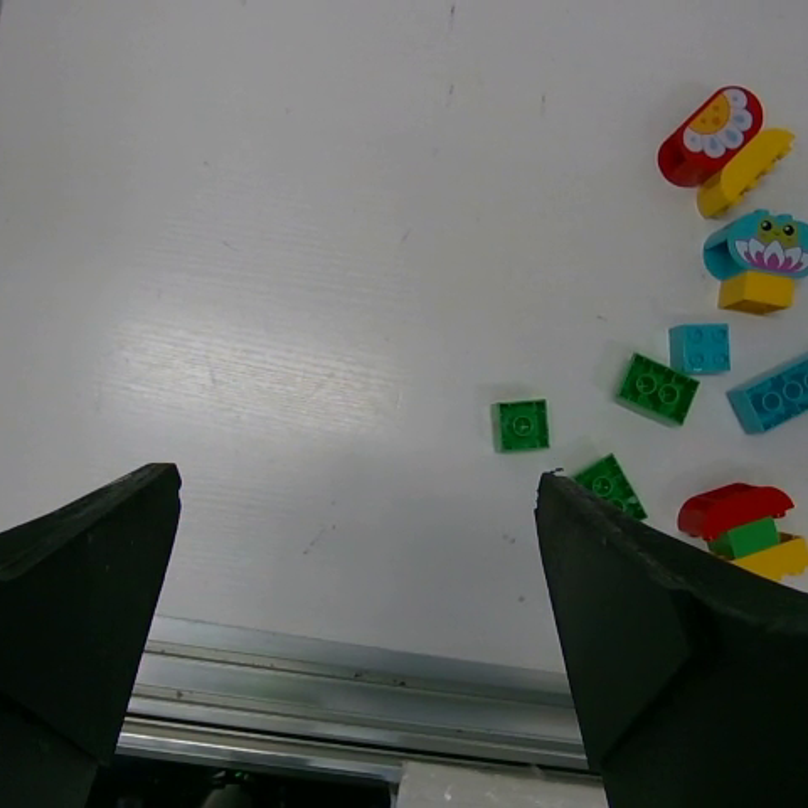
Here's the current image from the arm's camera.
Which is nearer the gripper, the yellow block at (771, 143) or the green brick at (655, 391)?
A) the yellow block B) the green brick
B
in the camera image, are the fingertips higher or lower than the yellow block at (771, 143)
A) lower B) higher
A
